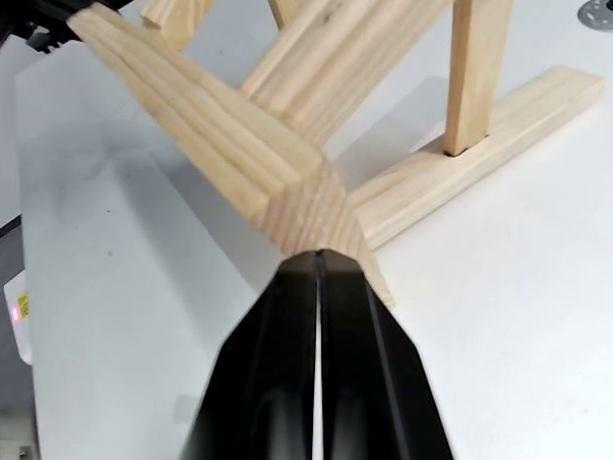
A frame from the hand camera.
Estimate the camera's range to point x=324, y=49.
Close to 11.4 cm.

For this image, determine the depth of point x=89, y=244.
That's 30.1 cm.

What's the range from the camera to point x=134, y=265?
27.0 cm.

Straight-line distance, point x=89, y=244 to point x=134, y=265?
It's about 6.8 cm.

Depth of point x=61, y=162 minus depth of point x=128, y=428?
20.8 cm farther.

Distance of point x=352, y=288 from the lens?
I'd estimate 7.4 cm.

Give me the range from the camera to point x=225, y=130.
That's 11.4 cm.

